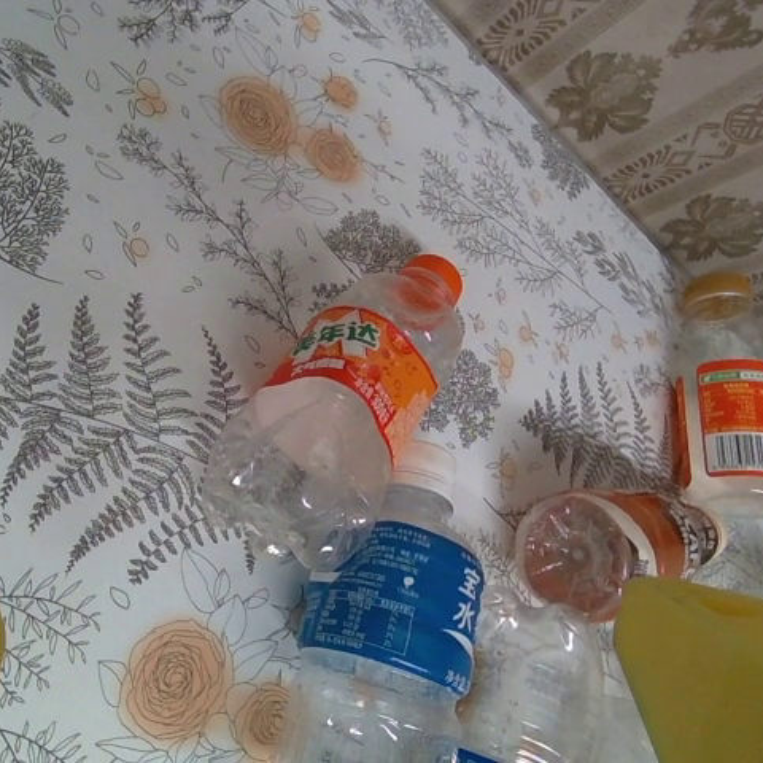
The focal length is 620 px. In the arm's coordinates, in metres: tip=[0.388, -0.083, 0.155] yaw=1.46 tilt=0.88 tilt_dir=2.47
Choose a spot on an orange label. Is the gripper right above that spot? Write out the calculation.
Orange label: at (733, 426)
Where the gripper would land: (84, 579)
Offset right in the image ≈ 0.355 m
Offset up in the image ≈ 0.075 m
Image right, in the arm's axes = (cos(yaw), sin(yaw)) = (cos(1.46), sin(1.46)) = (0.111, 0.994)
Image up, in the arm's axes = (-sin(yaw), cos(yaw)) = (-0.994, 0.111)
Move = offset right × image right + offset up × image up = 0.355 × (0.111, 0.994) + 0.075 × (-0.994, 0.111) = (-0.035, 0.361) m
Target = tip + move = (0.388, -0.083) + (-0.035, 0.361) = (0.353, 0.278) m
Length of the move = √((-0.035)² + 0.361²) = 0.363 m
Lined up (within 0.02 m)? 0.363 ≥ 0.02, so no
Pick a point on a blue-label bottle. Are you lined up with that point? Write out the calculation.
Blue-label bottle: at (395, 612)
Where the gripper would land: (84, 579)
Offset right in the image ≈ 0.084 m
Offset up in the image ≈ -0.012 m
Image right, in the arm's axes = (cos(yaw), sin(yaw)) = (cos(1.46), sin(1.46)) = (0.111, 0.994)
Image up, in the arm's axes = (-sin(yaw), cos(yaw)) = (-0.994, 0.111)
Move = offset right × image right + offset up × image up = 0.084 × (0.111, 0.994) + (-0.012) × (-0.994, 0.111) = (0.021, 0.082) m
Target = tip + move = (0.388, -0.083) + (0.021, 0.082) = (0.409, -0.001) m
Length of the move = √(0.021² + 0.082²) = 0.085 m
Lined up (within 0.02 m)? 0.085 ≥ 0.02, so no
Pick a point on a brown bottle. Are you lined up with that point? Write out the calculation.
Brown bottle: at (593, 549)
Where the gripper would land: (84, 579)
Offset right in the image ≈ 0.201 m
Offset up in the image ≈ 0.007 m
Image right, in the arm's axes = (cos(yaw), sin(yaw)) = (cos(1.46), sin(1.46)) = (0.111, 0.994)
Image up, in the arm's axes = (-sin(yaw), cos(yaw)) = (-0.994, 0.111)
Move = offset right × image right + offset up × image up = 0.201 × (0.111, 0.994) + 0.007 × (-0.994, 0.111) = (0.015, 0.201) m
Target = tip + move = (0.388, -0.083) + (0.015, 0.201) = (0.403, 0.118) m
Length of the move = √(0.015² + 0.201²) = 0.202 m
Lined up (within 0.02 m)? 0.202 ≥ 0.02, so no
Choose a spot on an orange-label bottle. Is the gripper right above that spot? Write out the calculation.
Orange-label bottle: at (342, 398)
Where the gripper would land: (84, 579)
Offset right in the image ≈ 0.064 m
Offset up in the image ≈ 0.056 m
Image right, in the arm's axes = (cos(yaw), sin(yaw)) = (cos(1.46), sin(1.46)) = (0.111, 0.994)
Image up, in the arm's axes = (-sin(yaw), cos(yaw)) = (-0.994, 0.111)
Move = offset right × image right + offset up × image up = 0.064 × (0.111, 0.994) + 0.056 × (-0.994, 0.111) = (-0.049, 0.070) m
Target = tip + move = (0.388, -0.083) + (-0.049, 0.070) = (0.339, -0.013) m
Length of the move = √((-0.049)² + 0.070²) = 0.085 m
Lined up (within 0.02 m)? 0.085 ≥ 0.02, so no
